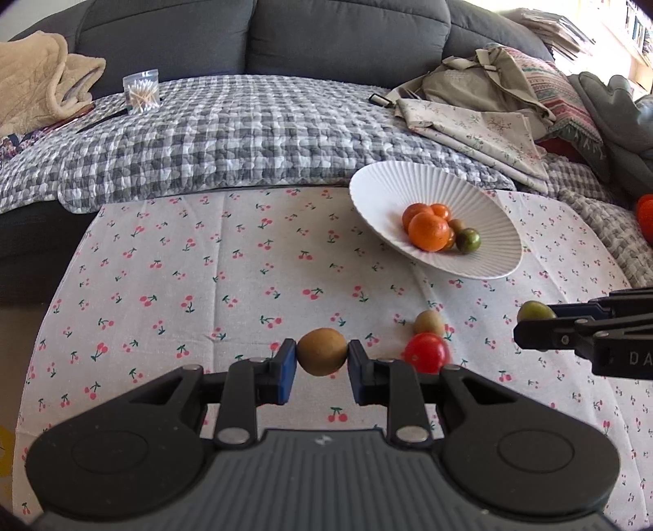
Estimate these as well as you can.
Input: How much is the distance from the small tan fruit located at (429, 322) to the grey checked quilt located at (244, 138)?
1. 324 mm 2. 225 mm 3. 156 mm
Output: 1
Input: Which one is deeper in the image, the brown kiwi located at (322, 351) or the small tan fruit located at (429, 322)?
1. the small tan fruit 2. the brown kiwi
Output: 1
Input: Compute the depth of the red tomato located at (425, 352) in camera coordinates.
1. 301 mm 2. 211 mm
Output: 2
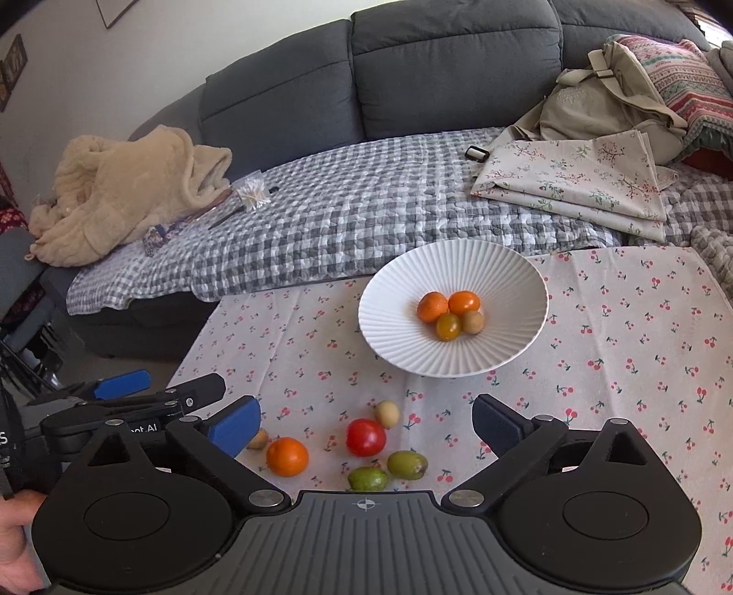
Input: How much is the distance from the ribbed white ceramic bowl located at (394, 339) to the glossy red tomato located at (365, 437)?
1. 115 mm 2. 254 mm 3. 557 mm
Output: 1
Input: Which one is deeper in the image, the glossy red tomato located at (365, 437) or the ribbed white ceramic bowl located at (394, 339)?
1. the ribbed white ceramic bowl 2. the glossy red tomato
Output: 1
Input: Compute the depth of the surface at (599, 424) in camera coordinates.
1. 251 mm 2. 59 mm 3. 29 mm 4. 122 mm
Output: 1
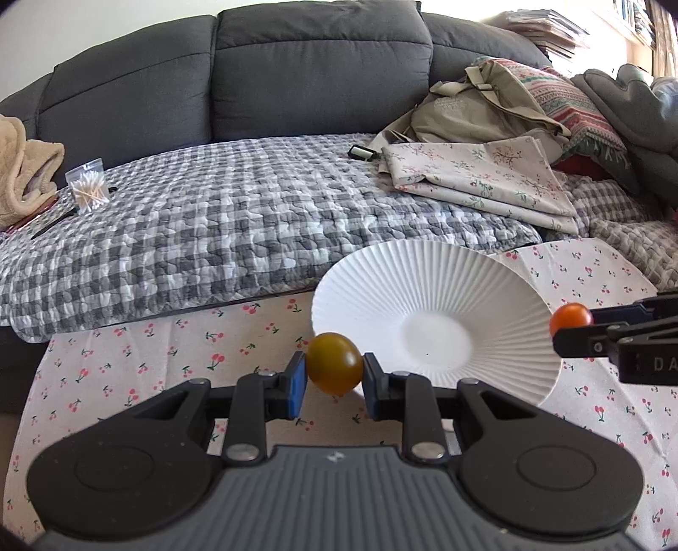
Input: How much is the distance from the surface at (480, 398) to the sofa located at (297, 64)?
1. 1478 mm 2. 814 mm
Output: 2
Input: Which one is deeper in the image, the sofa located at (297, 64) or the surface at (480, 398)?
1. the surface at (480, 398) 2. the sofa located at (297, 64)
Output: 2
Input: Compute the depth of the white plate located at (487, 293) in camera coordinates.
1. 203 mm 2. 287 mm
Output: 2
